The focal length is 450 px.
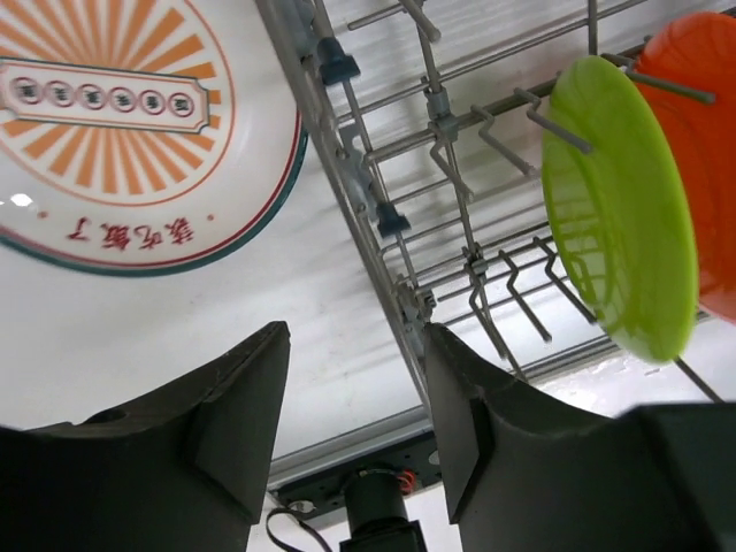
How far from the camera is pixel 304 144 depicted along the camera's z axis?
24.4 centimetres

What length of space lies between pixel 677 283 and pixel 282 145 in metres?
0.198

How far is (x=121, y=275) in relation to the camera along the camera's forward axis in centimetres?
26.6

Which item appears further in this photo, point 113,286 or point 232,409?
point 113,286

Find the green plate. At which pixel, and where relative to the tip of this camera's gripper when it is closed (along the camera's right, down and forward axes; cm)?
(620, 219), offset (10.6, -4.2, 3.0)

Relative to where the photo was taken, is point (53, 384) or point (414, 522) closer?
point (53, 384)

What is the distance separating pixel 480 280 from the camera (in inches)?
13.99

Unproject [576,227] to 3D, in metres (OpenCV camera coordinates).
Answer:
(0.100, -0.027, 0.219)

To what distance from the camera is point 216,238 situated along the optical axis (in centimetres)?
27.0

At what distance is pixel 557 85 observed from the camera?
8.68 inches

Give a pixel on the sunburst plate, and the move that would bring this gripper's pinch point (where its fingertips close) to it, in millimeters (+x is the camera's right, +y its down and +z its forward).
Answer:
(115, 127), offset (-130, -99, 87)

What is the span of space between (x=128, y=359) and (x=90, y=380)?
0.038 metres

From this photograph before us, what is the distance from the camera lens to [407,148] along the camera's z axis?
288mm

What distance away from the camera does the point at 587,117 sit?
188 mm

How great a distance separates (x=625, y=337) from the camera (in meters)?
0.210

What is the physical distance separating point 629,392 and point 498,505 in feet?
1.758

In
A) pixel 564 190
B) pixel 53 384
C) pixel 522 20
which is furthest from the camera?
pixel 53 384

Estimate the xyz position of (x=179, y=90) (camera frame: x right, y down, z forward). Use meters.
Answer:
(-0.100, -0.100, 0.232)

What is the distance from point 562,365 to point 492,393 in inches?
16.52
